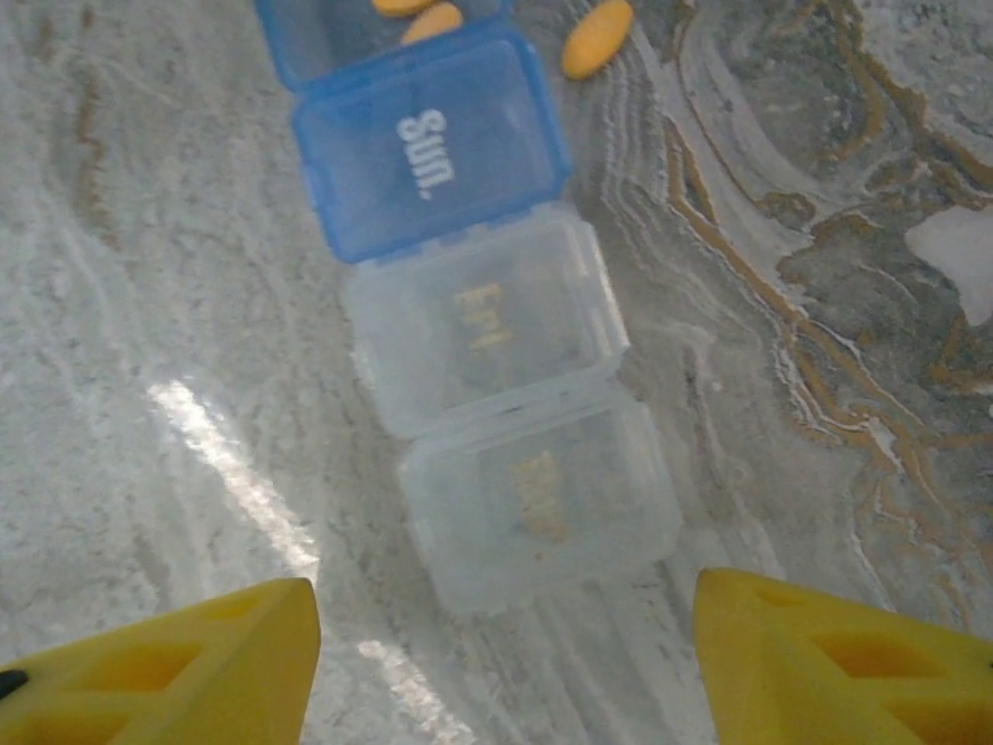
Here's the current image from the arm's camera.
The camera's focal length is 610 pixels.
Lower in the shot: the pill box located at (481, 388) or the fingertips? The fingertips
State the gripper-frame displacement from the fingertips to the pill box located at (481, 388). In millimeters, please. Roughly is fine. Left by 4 millimeters, then up by 29 millimeters, then forward by 16 millimeters
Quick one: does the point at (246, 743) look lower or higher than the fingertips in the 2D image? Lower
